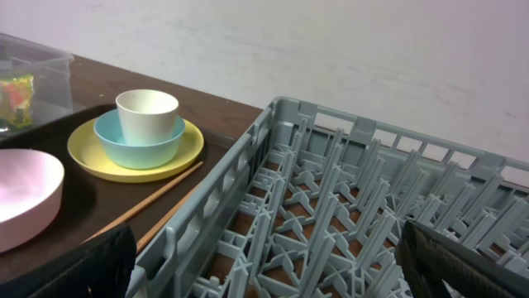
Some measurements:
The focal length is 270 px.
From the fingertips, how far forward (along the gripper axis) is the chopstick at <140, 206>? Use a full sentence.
Along where the gripper points, the separation between its tips and the chopstick at <140, 206> is 0.180 m.
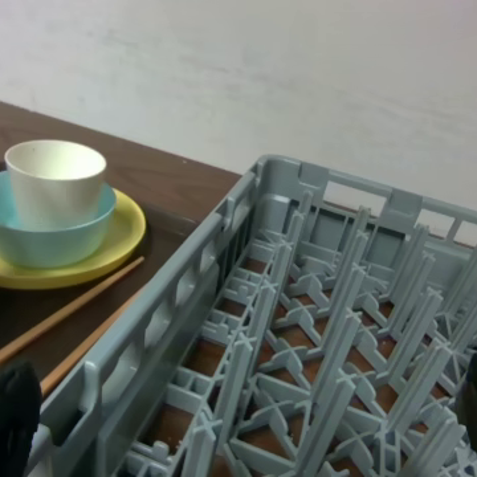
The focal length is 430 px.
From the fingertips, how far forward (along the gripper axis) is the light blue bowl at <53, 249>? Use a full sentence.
Along where the gripper points, the separation between its tips and the light blue bowl is 0.240 m.
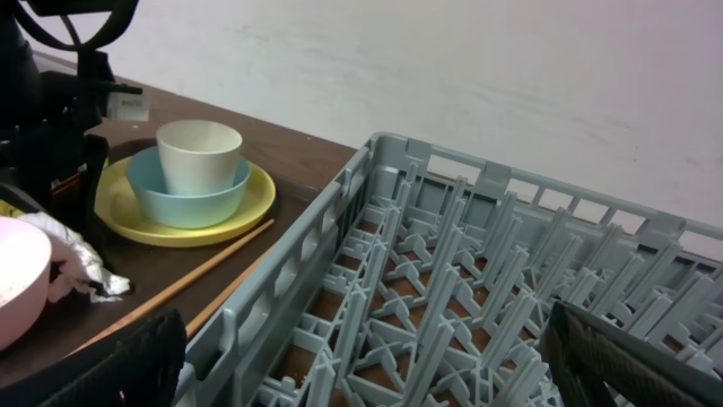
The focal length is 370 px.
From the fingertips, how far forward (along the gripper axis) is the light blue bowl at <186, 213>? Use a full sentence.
Along where the gripper points, the separation between its tips and the light blue bowl is 0.237 m.
